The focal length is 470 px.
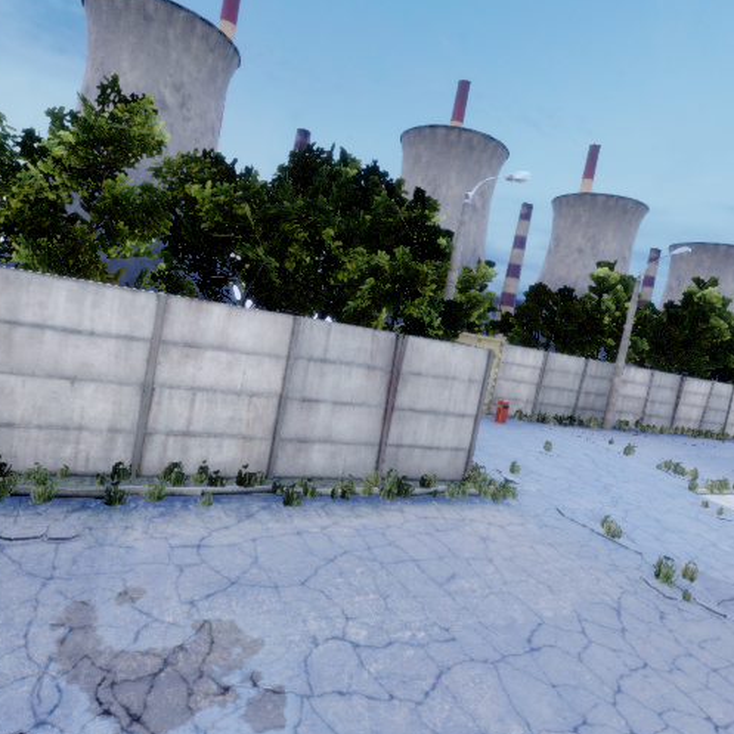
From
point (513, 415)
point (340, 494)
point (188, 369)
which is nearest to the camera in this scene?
point (188, 369)

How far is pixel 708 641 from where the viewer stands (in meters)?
7.74

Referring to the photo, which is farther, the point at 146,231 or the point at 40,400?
the point at 146,231

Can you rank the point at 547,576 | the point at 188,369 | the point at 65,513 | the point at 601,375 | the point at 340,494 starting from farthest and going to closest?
the point at 601,375
the point at 340,494
the point at 188,369
the point at 547,576
the point at 65,513

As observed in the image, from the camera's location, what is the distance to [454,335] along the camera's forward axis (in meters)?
15.2

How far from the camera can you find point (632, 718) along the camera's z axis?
5.86 m

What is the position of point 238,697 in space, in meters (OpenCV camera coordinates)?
(-1.33, 3.43, 5.18)

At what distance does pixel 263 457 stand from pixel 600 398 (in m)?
22.9

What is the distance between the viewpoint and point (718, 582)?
9.70 meters

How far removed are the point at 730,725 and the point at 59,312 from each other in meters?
11.8

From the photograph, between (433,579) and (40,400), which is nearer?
(433,579)

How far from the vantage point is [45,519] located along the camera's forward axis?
7782 millimetres

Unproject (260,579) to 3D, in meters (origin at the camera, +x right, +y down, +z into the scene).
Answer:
(-1.56, 3.12, 7.24)

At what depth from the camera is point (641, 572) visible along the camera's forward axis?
9.76m

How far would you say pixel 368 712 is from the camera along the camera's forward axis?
5284 mm

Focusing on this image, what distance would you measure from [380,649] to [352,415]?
19.5 feet

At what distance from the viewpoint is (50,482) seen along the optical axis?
899 cm

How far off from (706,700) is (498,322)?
25600 mm

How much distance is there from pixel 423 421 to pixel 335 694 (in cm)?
751

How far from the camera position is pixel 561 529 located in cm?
1121

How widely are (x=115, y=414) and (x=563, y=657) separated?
28.4 ft

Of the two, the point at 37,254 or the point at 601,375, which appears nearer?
the point at 37,254

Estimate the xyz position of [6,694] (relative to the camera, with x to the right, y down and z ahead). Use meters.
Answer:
(-3.40, 3.08, 4.77)
